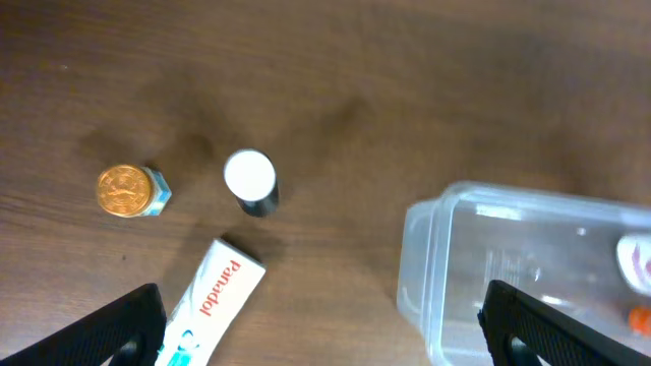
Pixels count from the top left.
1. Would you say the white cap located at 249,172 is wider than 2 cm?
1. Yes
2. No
1. Yes
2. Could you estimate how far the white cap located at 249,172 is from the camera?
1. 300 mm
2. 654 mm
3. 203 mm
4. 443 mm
3. 203 mm
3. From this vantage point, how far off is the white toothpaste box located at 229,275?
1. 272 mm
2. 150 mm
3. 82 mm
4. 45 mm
1. 272 mm
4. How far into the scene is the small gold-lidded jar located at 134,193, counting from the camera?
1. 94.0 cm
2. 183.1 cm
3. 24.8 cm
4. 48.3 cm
3. 24.8 cm
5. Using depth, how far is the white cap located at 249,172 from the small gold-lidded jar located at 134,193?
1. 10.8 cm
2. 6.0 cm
1. 10.8 cm
